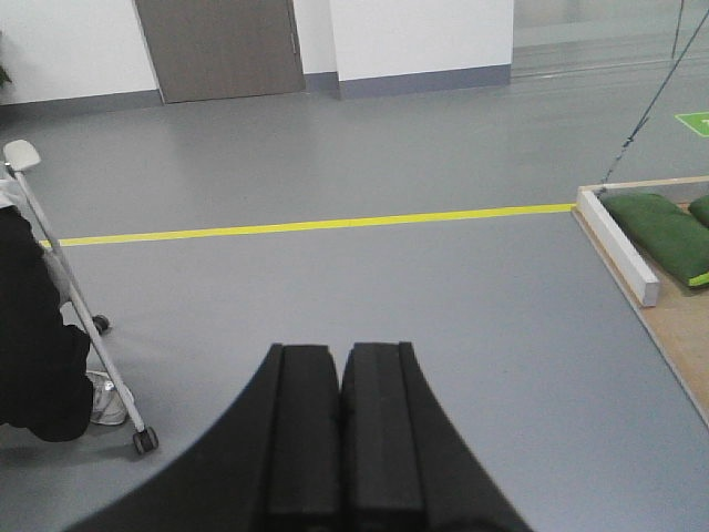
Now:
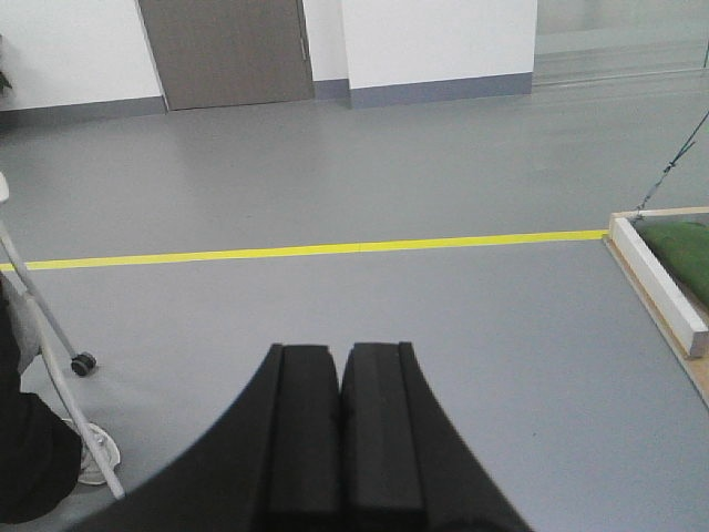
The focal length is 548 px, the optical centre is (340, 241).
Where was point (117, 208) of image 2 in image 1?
[120, 193]
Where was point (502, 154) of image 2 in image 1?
[482, 139]
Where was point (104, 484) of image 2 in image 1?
[123, 423]
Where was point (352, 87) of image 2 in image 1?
[341, 79]
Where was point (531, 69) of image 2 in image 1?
[509, 61]
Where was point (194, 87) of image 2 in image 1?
[189, 80]
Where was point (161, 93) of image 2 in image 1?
[156, 87]
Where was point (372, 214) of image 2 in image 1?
[361, 194]
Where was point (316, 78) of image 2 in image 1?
[306, 71]
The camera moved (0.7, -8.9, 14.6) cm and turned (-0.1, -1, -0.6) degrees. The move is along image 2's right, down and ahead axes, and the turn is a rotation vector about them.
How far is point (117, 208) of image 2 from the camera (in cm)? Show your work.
Match in image 1: (120, 193)
Lens distortion: small
Corrected for the turn = (120, 193) rotated by (0.1, 1, 0.6) degrees = (132, 190)
Disparity in y = 190 - 208 = -18 px
Pixels from centre = 190 - 241 = -51 px
Depth = (focal length * move down - pixels from centre * move ahead) / disparity = (548 * (-8.9) - (-51) * 14.6) / (-18) = (-4877.2 - (-744.6)) / (-18) = -4132.6 / (-18) = 229.6 cm
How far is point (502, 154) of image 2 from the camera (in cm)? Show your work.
Match in image 1: (482, 139)
Lens distortion: small
Corrected for the turn = (482, 139) rotated by (0.1, 1, 0.6) degrees = (493, 139)
Disparity in y = 139 - 154 = -15 px
Pixels from centre = 139 - 241 = -102 px
Depth = (focal length * move down - pixels from centre * move ahead) / disparity = (548 * (-8.9) - (-102) * 14.6) / (-15) = (-4877.2 - (-1489.2)) / (-15) = -3388 / (-15) = 225.9 cm
